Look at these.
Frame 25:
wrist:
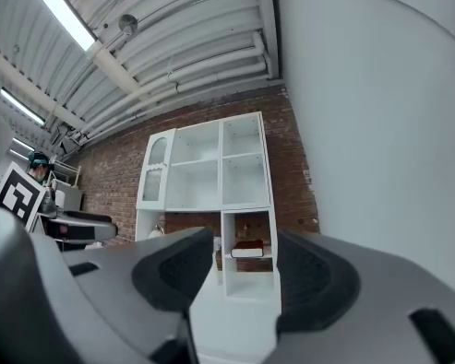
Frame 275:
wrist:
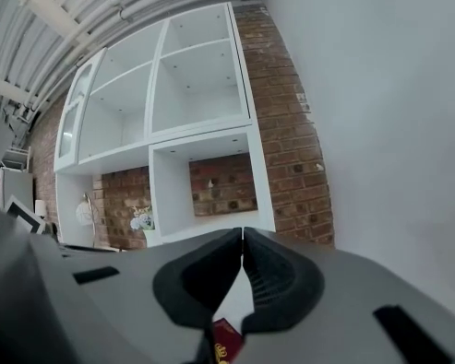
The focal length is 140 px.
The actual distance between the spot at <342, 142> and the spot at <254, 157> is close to 0.371 m.
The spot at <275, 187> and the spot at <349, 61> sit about 0.549 m from each other.
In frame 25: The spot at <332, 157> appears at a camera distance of 0.573 m.
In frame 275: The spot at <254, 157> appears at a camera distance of 0.306 m.
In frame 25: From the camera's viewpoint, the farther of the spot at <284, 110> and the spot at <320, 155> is the spot at <284, 110>.
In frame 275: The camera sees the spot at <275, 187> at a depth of 0.595 m.
